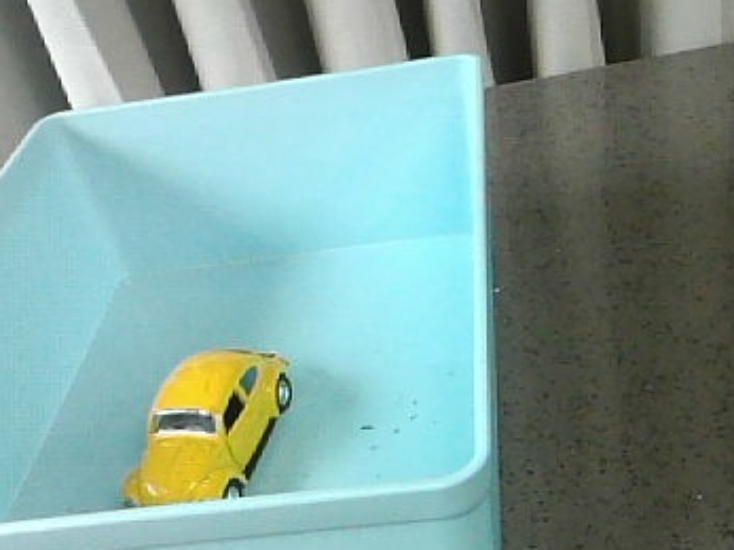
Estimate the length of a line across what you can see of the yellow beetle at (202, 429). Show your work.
Physical span ≈ 4.9 cm
Opposite edges: (152, 404), (256, 456)
Span in the image = sqrt((256 - 152)^2 + (456 - 404)^2) = 116 px
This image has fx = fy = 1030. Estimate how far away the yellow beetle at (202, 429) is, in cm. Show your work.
Depth = focal length * physical span / span in the image = 1030 * 4.9 / 116 = 43.5 cm
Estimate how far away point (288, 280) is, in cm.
58.0
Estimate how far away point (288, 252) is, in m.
0.60
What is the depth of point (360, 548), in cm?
30.7
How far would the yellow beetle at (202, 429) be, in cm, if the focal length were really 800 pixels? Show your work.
Depth = focal length * physical span / span in the image = 800 * 4.9 / 116 = 33.8 cm
